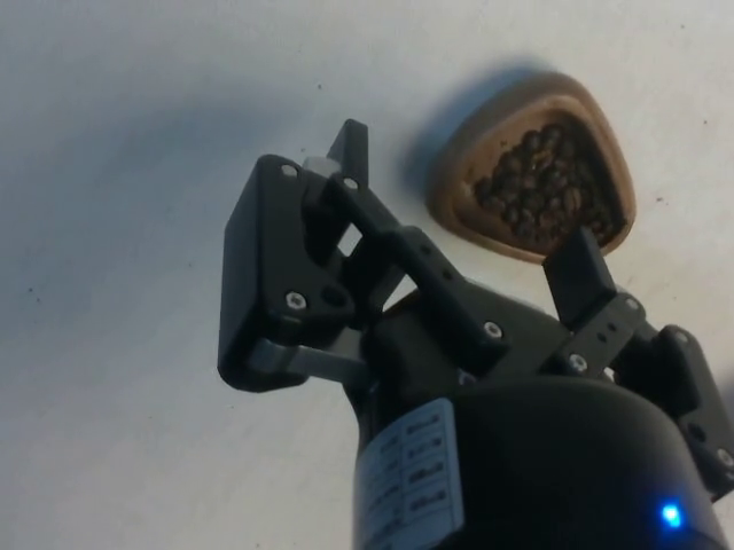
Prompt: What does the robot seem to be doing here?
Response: It seems to be reaching toward a small brown container of what look like coffee beans, perhaps to pick it up.

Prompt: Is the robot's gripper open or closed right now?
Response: It's open

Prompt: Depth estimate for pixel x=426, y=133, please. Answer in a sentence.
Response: It's 0.293m away.

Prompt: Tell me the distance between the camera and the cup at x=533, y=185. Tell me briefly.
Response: 0.304m, roughly.

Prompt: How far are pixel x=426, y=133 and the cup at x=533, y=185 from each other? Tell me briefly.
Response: Estimated: 0.053m.

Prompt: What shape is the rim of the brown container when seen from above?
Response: A rounded triangle

